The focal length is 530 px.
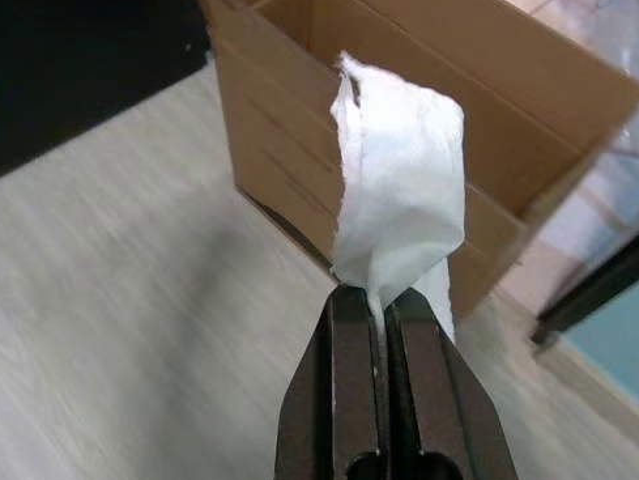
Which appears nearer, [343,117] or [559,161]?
[343,117]

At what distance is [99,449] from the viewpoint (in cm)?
67.6

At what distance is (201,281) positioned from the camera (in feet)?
2.579

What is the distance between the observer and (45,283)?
77.4 cm

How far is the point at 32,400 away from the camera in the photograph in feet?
2.292

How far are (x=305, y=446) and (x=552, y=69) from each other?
52.0 centimetres

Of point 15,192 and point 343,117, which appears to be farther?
point 15,192

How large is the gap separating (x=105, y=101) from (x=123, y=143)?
78 millimetres

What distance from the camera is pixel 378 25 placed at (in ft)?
2.023

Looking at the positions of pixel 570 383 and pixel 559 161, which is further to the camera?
pixel 570 383

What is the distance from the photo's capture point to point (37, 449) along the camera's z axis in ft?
2.206

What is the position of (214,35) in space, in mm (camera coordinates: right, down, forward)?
(-114, -222, 570)

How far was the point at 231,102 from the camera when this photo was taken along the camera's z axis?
65.1cm

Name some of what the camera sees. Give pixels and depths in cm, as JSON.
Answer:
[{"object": "crumpled white tissue", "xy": [396, 194], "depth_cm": 8.7}, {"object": "box", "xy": [459, 81], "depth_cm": 58.1}]

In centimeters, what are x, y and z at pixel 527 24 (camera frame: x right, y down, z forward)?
(19.7, -20.4, 49.0)

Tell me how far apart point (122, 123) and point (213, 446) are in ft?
1.847

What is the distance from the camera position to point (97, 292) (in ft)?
2.530

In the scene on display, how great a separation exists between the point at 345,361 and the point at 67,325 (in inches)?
30.19
